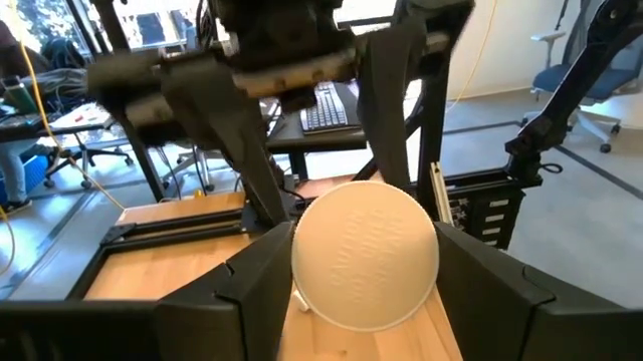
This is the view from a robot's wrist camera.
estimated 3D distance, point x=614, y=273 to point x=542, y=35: 1.875 m
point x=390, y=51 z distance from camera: 0.153 m
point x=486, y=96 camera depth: 3.642 m
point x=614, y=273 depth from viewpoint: 1.536 m
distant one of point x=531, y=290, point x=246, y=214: point x=246, y=214
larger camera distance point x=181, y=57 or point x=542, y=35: point x=542, y=35
